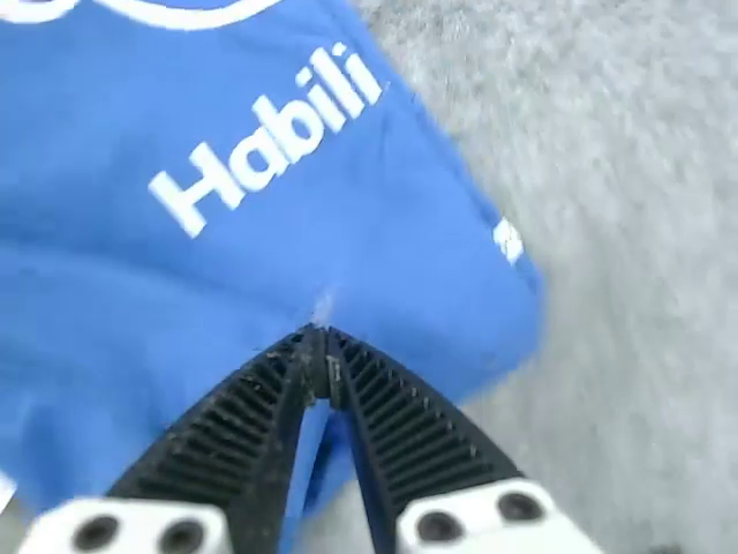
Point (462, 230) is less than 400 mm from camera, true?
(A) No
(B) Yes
B
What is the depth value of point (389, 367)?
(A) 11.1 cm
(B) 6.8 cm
A
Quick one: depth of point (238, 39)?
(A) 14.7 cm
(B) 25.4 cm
A
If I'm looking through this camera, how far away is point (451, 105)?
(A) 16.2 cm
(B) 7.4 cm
A
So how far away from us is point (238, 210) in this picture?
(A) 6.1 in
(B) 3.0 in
A
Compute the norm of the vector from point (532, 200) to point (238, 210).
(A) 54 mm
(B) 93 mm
B
